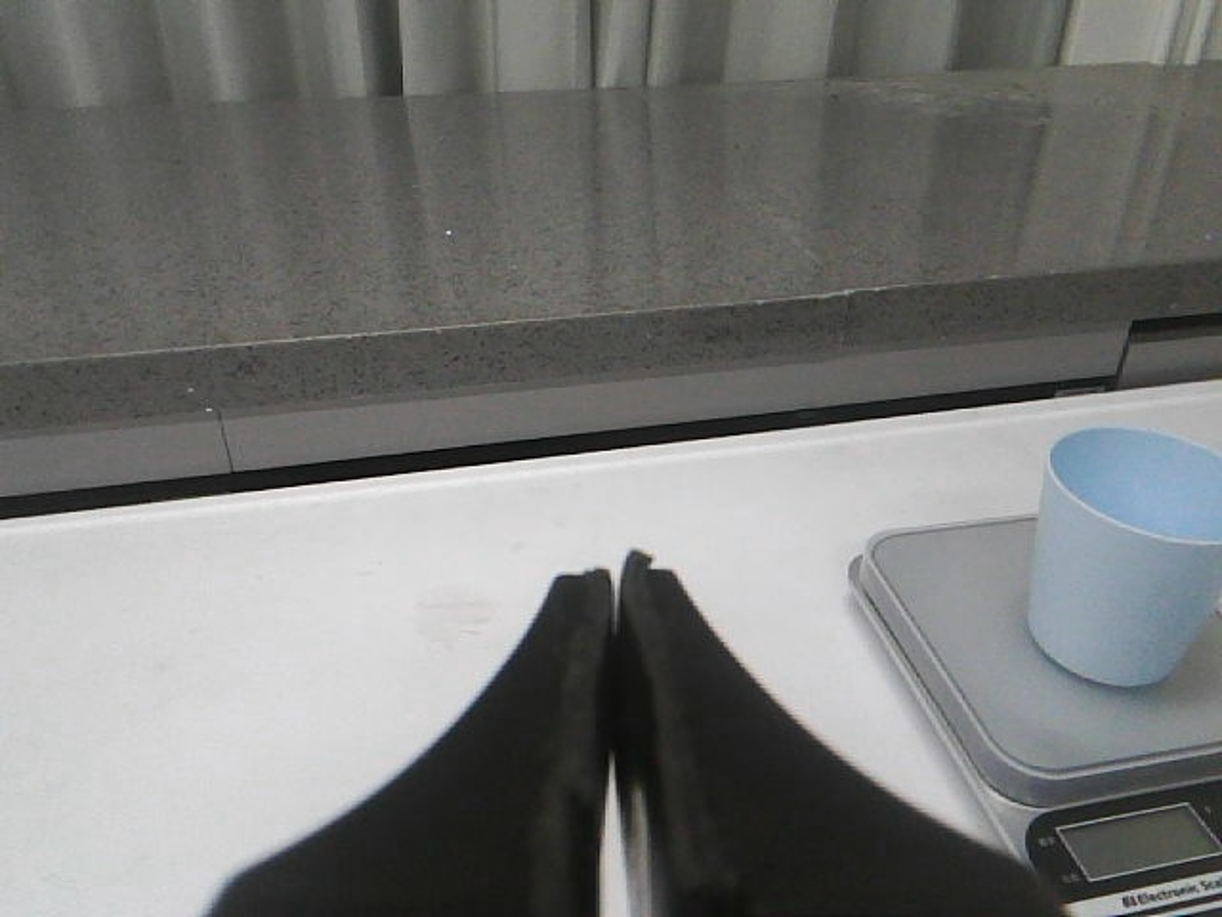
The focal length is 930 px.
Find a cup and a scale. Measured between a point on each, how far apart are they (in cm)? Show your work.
Cup: pixel (1127, 568), depth ≈ 33.7 cm
Scale: pixel (1096, 778), depth ≈ 34.7 cm
Offset in the image plane ≈ 7.9 cm
Depth offset = 34.7 − 33.7 = 1.0 cm
Straight-line distance = √(offset in the image plane² + depth offset²) = √(7.9² + 1.0²) = 8.0 cm
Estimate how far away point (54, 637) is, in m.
0.45
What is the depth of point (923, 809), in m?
0.37
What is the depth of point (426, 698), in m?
0.42
